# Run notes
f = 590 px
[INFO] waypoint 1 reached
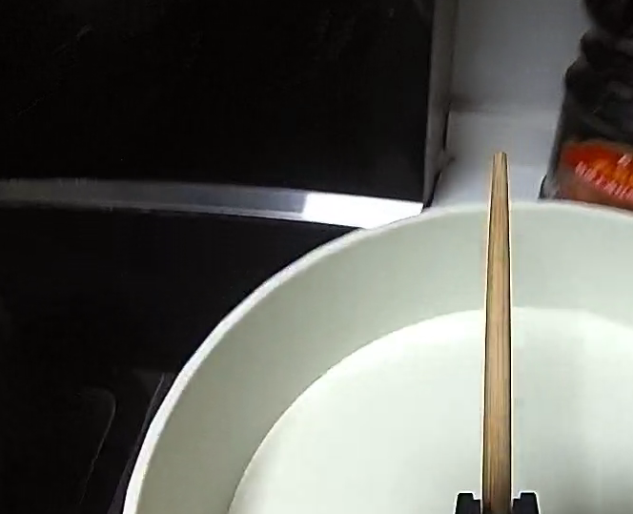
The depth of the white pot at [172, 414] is 18.4 centimeters.
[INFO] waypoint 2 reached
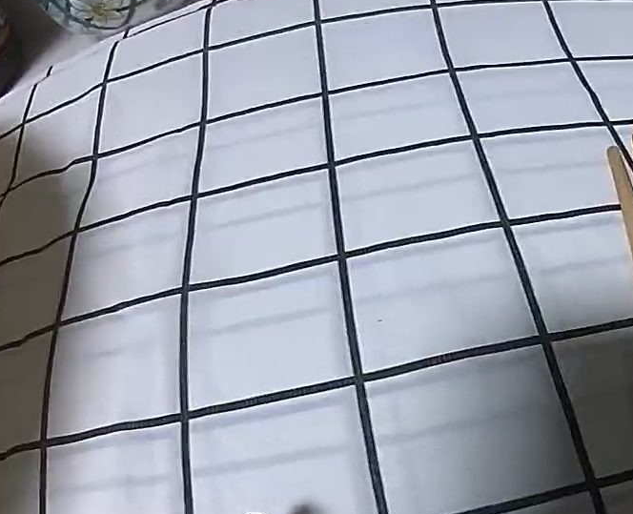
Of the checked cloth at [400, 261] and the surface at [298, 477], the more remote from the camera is the checked cloth at [400, 261].
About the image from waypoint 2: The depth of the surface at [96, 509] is 13.6 centimeters.
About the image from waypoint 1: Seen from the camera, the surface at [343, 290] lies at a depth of 23.9 centimeters.
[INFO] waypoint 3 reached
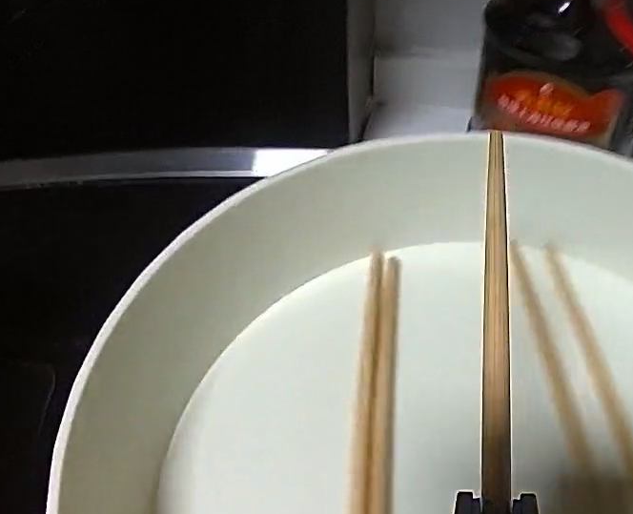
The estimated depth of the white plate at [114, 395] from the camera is 19.3 centimeters.
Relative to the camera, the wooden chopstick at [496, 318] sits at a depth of 15.3 centimeters.
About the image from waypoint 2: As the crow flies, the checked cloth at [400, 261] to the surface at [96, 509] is 10.6 centimeters.
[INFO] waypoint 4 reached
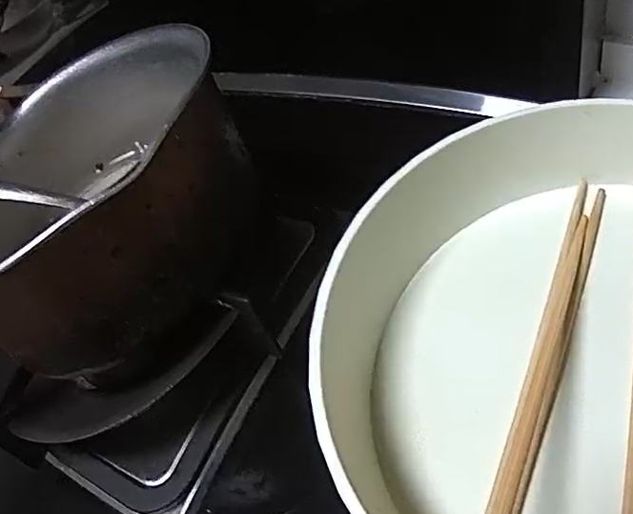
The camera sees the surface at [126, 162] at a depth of 38.6 centimeters.
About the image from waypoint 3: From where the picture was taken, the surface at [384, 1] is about 36.6 centimeters away.
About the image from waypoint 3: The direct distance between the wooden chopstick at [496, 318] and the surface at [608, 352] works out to 10.5 centimeters.
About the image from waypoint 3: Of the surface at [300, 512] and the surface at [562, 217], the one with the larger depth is the surface at [562, 217].
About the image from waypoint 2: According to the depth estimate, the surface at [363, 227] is 17.1 centimeters from the camera.
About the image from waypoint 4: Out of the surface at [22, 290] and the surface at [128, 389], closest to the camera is the surface at [22, 290].
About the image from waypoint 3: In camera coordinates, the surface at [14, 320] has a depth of 31.3 centimeters.
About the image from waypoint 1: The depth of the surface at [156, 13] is 32.0 centimeters.
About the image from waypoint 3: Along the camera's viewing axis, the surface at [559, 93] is 26.5 centimeters out.
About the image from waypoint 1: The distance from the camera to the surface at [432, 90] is 31.2 centimeters.
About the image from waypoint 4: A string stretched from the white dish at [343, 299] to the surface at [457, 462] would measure 8.7 centimeters.
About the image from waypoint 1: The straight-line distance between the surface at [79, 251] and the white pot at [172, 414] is 24.6 centimeters.
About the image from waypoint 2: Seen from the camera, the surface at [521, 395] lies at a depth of 12.8 centimeters.
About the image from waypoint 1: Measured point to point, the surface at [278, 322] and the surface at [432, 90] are 16.4 centimeters apart.
